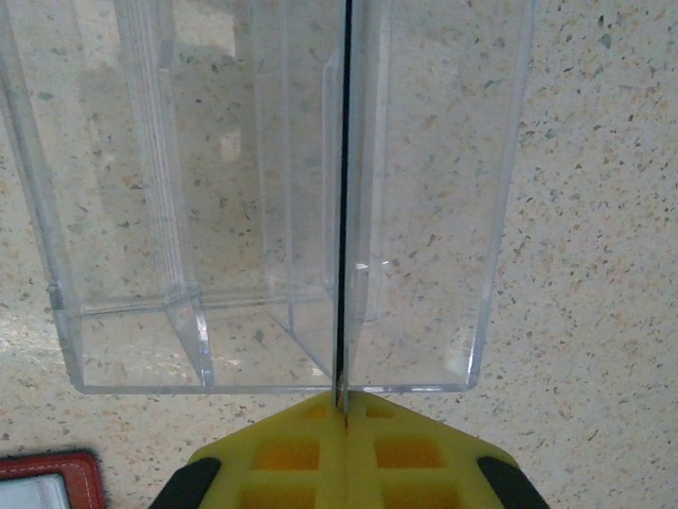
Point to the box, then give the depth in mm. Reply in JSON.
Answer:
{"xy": [434, 212], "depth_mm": 155}

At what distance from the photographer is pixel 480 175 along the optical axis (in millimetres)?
153

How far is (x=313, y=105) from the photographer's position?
132mm

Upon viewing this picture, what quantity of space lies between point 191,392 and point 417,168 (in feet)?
0.398

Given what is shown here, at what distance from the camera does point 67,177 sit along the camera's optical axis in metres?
0.126

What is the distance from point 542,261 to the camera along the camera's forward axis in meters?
0.174

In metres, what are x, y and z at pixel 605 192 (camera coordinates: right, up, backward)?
(0.108, 0.027, -0.168)

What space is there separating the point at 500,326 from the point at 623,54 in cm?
11.3

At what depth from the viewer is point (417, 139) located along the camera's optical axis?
144 millimetres

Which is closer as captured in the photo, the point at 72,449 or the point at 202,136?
the point at 202,136

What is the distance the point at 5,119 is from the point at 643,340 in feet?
0.898

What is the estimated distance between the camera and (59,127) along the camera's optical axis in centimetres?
12.0

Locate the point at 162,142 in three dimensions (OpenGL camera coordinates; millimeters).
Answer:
(-55, 36, -127)

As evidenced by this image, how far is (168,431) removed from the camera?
16.6 cm

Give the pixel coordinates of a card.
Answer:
(342, 213)

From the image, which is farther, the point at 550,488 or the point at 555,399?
the point at 550,488

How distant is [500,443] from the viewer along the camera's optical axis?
21.0 centimetres

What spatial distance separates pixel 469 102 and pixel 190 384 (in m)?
0.146

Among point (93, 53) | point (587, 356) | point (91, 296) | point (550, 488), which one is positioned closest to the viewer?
point (93, 53)
